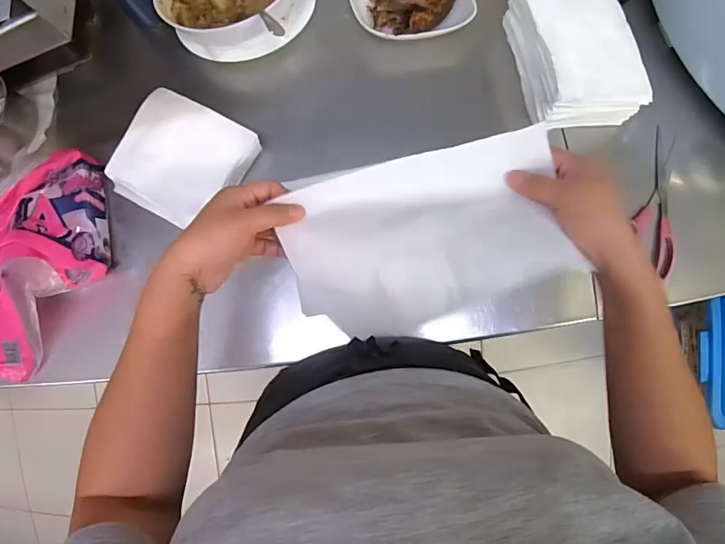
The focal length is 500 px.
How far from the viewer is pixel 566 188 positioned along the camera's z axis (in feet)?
1.261

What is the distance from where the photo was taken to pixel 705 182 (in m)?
0.560

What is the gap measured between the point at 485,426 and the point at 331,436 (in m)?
0.106

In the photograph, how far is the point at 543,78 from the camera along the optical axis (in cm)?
50.1

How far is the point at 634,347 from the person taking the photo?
0.342 metres

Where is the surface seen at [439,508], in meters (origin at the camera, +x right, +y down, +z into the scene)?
(0.039, 0.109, 0.212)

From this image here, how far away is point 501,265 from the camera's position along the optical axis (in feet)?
1.193

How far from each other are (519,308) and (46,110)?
0.694 metres

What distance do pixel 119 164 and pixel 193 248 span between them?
0.232m

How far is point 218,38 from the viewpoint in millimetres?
525

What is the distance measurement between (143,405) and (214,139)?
0.308 meters

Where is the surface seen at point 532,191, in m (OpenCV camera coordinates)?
(0.145, -0.068, 0.402)

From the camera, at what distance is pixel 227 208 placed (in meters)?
0.421

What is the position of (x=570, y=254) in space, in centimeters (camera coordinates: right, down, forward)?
(16.4, -1.4, 36.7)

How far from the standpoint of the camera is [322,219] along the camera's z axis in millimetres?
417

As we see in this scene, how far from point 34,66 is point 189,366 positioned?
0.553 metres

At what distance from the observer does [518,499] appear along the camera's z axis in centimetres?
21.0
